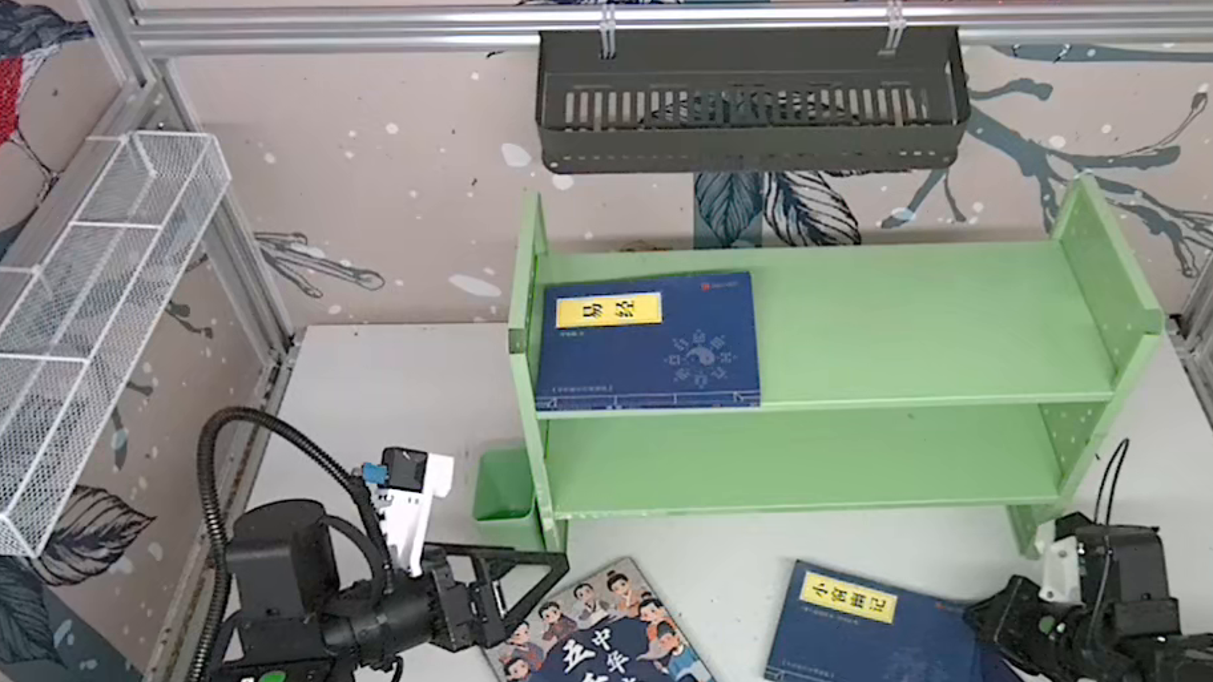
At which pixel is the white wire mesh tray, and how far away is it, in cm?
(53, 387), 76.3 cm
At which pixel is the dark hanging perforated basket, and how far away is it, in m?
(660, 99), 1.077 m
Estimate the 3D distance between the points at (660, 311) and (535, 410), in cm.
14.1
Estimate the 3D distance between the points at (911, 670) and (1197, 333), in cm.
65.9
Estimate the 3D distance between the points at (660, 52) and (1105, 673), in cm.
68.2
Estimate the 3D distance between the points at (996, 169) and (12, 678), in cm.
108.5
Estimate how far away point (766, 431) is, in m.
0.97
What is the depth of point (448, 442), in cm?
108.8
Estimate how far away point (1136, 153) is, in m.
1.09
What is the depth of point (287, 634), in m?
0.61
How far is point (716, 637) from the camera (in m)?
0.96
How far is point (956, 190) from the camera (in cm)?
113.2
